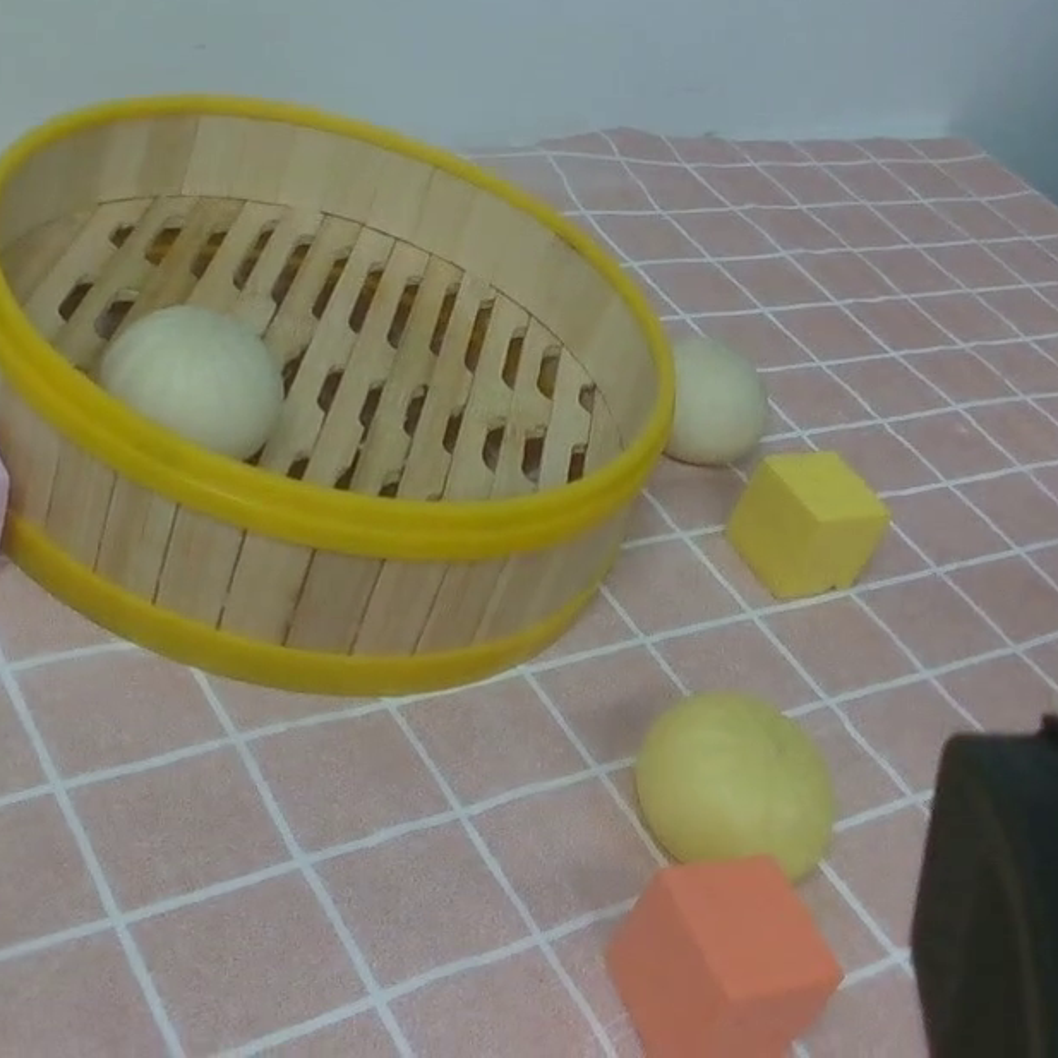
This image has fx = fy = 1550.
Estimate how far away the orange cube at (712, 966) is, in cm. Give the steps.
Physical size ≈ 4.9 cm
Endpoints: (626, 1006), (811, 921)
Size in pixels = √((811 − 626)² + (1006 − 921)²) = 204 px
Depth = focal length × physical size / size in pixels = 1550 × 4.9 / 204 = 37.2 cm
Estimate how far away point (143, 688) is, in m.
0.41
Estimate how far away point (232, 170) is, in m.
0.56
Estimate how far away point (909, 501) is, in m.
0.60
